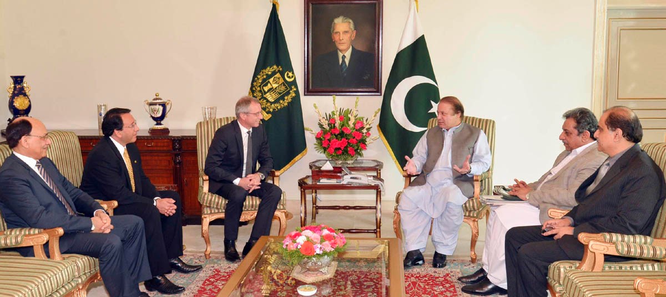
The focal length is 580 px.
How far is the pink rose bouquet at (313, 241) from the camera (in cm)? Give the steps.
Edge pixels: (280, 250), (345, 238)
Physical size across the line of sight ≈ 35.5 cm
Apparent size = √((345 - 280)² + (250 - 238)²) = 66 px
Distance = focal length × physical size / apparent size = 580 × 35.5 / 66 = 312.0 cm
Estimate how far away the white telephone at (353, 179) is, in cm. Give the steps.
Edge pixels: (342, 179), (368, 179)
Physical size across the line of sight ≈ 22.0 cm
Apparent size = 368 - 342 = 26 px
Distance = focal length × physical size / apparent size = 580 × 22.0 / 26 = 490.8 cm
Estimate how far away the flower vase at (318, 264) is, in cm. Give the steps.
Edge pixels: (299, 264), (331, 263)
Physical size across the line of sight ≈ 17.2 cm
Apparent size = √((331 - 299)² + (264 - 263)²) = 32 px
Distance = focal length × physical size / apparent size = 580 × 17.2 / 32 = 311.8 cm
